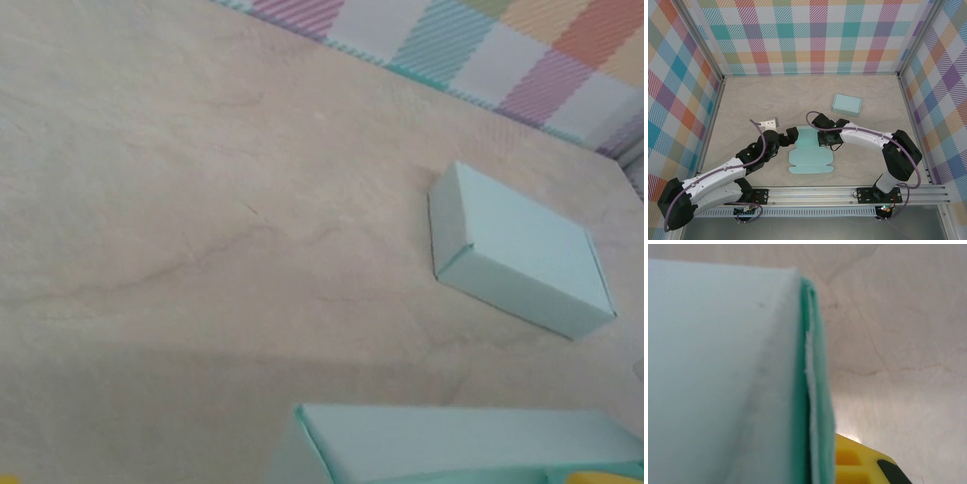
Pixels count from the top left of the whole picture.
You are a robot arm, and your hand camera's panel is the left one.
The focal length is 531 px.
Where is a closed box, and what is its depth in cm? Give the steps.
Location: (520, 250)
Opposite edges: (428, 210), (613, 307)
Apparent size = sqrt((613 - 428)**2 + (307 - 210)**2) = 209 px
Real size ~ 17.0 cm
Depth = focal length * real size / apparent size = 531 * 17.0 / 209 = 43.2 cm
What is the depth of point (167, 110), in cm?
38.1
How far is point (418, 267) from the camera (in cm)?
41.3
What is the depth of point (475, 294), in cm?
42.2
